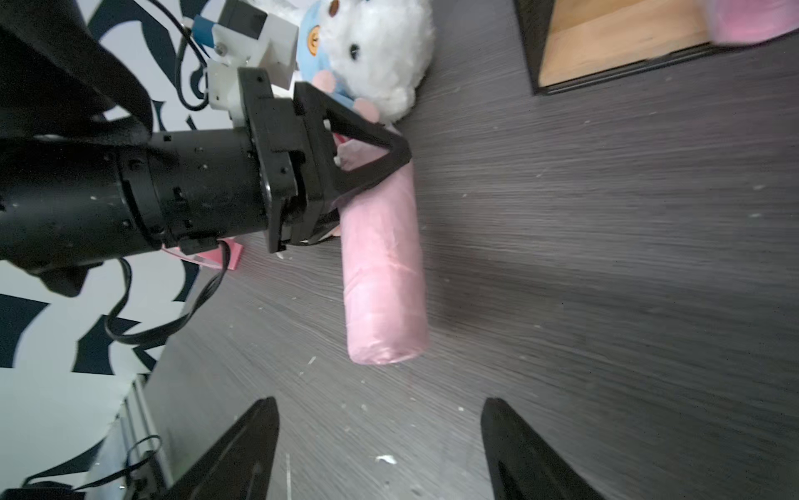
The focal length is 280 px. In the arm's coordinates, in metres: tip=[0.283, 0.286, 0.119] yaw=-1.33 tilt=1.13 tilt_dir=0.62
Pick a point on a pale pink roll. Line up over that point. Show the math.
Pale pink roll: at (383, 268)
Spot straight below the gripper: (493, 421)
Error right in the picture ≈ -0.023 m
Error up in the picture ≈ 0.069 m
Picture right, in the arm's axes = (cos(yaw), sin(yaw)) = (cos(-1.33), sin(-1.33)) = (0.238, -0.971)
Picture up, in the arm's axes = (-sin(yaw), cos(yaw)) = (0.971, 0.238)
Move = error right · picture right + error up · picture up = -0.023 · (0.238, -0.971) + 0.069 · (0.971, 0.238) = (0.062, 0.039) m
New position = tip + move = (0.283, 0.286) + (0.062, 0.039) = (0.345, 0.325) m
Distance to move = √(0.062² + 0.039²) = 0.073 m
Lined up before the move (within 0.02 m)? 0.073 ≥ 0.02, so no
